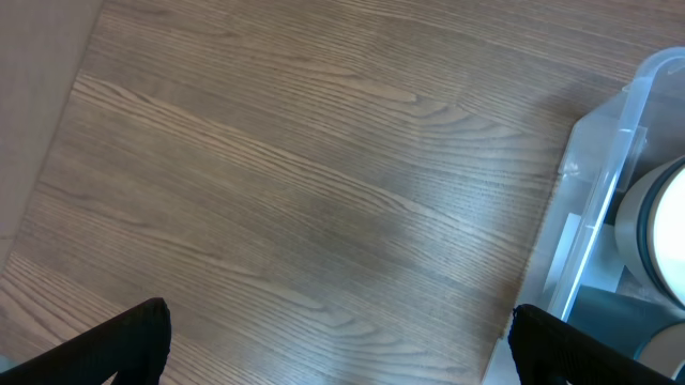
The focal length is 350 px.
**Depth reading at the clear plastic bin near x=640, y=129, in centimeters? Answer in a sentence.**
It's roughly 38.1 centimeters from the lens.

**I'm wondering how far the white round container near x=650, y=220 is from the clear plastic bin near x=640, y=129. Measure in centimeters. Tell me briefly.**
Best guess: 14.1 centimeters.

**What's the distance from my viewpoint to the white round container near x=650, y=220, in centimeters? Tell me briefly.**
29.7 centimeters or so.

